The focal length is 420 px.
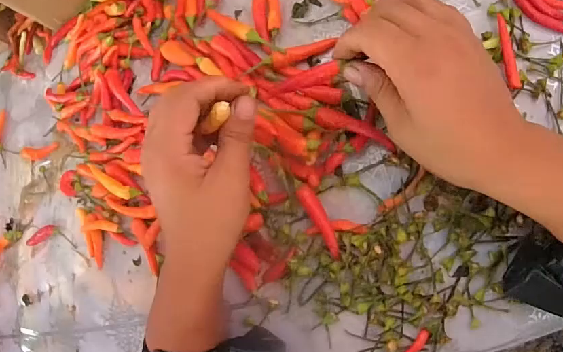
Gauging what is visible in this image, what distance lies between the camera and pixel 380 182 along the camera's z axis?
289 mm

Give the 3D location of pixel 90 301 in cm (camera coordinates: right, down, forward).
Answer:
(-18.2, 12.3, 35.8)

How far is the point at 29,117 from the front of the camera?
0.43 meters

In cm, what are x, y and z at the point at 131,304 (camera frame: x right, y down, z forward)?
(-13.1, 11.6, 34.0)

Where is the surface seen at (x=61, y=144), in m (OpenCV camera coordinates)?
(-0.233, -0.029, 0.399)

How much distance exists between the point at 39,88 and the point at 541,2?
0.53 m

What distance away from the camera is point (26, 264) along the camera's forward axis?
39.5cm

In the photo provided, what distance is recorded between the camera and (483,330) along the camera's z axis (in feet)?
0.81

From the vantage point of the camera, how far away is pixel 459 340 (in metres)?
0.25

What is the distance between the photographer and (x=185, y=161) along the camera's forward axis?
23.5 centimetres

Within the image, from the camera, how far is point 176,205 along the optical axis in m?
0.24

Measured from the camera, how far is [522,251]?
8.90 inches

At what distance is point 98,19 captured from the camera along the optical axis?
1.262ft
